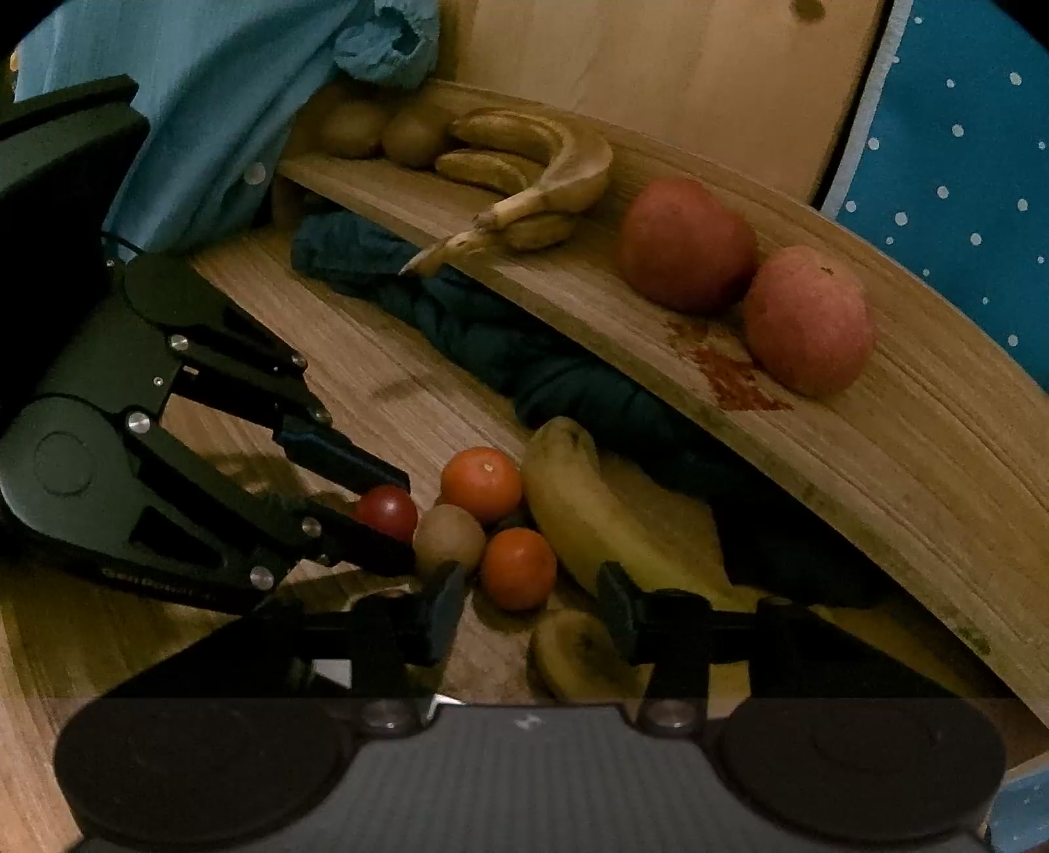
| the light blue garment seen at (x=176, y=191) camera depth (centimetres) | 25.4 |
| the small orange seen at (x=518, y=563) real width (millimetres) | 27 |
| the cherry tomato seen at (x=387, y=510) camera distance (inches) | 6.8 |
